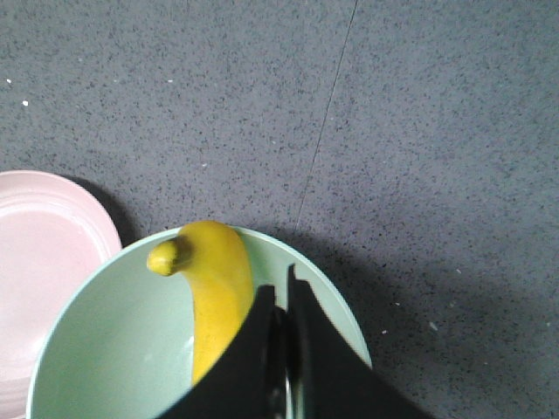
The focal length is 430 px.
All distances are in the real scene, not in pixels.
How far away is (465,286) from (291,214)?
0.151 meters

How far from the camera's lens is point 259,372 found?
7.3 cm

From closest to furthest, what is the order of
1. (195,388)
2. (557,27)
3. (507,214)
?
(195,388), (507,214), (557,27)

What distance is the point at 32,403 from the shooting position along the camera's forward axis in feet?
0.793

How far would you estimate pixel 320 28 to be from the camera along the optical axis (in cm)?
42.9

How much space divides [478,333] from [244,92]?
0.287 metres

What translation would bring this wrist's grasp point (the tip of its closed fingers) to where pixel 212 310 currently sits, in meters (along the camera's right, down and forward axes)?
(-0.040, 0.032, 0.133)

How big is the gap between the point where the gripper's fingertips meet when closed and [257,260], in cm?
16.9

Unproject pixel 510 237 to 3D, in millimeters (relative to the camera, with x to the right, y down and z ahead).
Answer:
(191, 32, 355)

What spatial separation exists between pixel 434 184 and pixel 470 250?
6.1cm

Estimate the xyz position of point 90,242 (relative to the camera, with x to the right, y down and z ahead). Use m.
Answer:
(-0.156, 0.036, 0.362)

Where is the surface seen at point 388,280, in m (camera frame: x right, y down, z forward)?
(0.090, 0.066, 0.348)

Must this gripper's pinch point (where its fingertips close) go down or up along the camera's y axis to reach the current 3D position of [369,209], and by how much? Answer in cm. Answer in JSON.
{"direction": "up", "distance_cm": 2.3}

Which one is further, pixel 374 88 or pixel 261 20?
pixel 261 20

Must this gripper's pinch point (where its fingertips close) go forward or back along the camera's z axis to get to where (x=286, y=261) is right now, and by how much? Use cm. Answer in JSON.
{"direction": "forward", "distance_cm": 15.6}

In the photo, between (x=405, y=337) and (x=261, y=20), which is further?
(x=261, y=20)

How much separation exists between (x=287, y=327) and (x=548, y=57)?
0.432 meters

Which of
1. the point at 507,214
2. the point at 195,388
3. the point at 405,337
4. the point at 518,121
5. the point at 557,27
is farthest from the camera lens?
the point at 557,27

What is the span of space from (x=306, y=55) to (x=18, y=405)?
14.90 inches

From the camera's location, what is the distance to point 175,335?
327 millimetres

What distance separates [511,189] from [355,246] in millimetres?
141

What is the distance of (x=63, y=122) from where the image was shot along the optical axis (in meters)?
0.410

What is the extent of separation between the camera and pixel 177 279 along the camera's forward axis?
0.312 metres

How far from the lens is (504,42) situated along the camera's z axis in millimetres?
414

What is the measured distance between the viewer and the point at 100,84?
0.421 m

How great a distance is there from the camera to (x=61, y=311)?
0.256 meters
